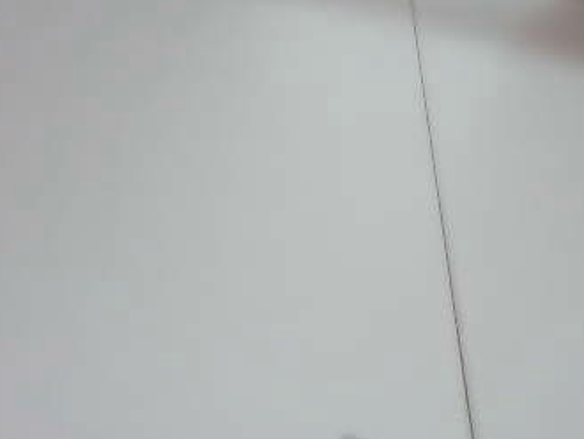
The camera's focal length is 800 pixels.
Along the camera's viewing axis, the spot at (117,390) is 25.0 cm out.
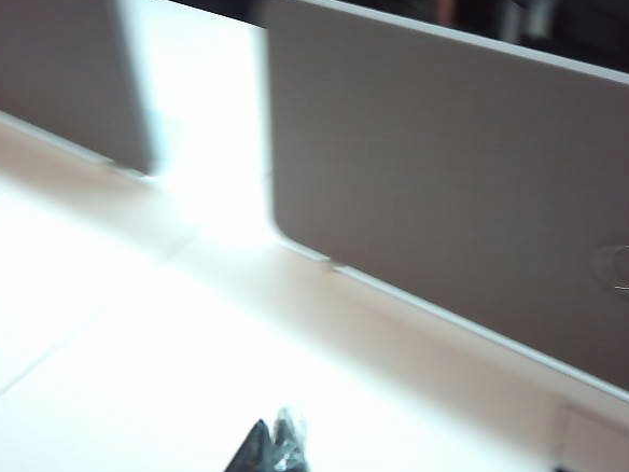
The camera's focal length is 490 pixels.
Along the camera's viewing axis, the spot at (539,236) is 47.6 cm out.
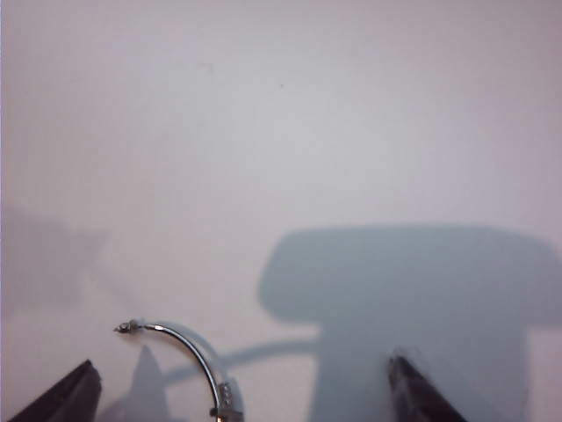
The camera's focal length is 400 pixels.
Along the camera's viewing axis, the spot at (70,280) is 13.0 cm out.
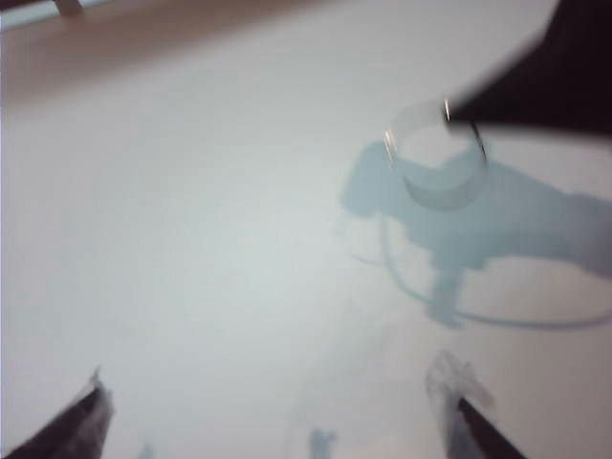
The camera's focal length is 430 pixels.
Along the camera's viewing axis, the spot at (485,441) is 8.1 cm out.
